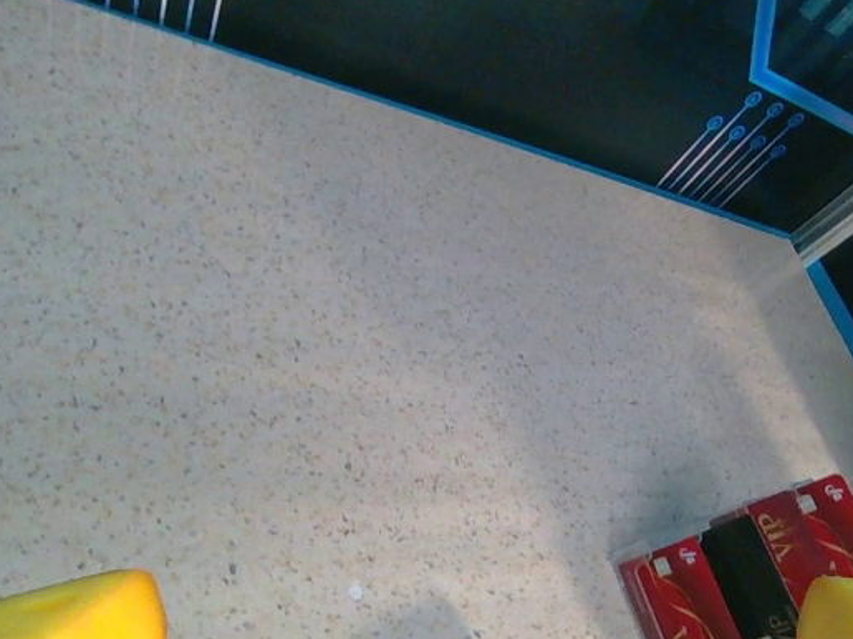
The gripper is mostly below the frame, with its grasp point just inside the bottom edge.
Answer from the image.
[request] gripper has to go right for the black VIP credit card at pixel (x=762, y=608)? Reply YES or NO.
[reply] YES
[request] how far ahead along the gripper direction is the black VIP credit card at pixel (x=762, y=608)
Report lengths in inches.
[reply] 8.5 inches
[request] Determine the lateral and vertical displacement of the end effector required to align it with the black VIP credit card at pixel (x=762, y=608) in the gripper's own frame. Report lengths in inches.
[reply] 6.7 inches to the right and 9.0 inches down
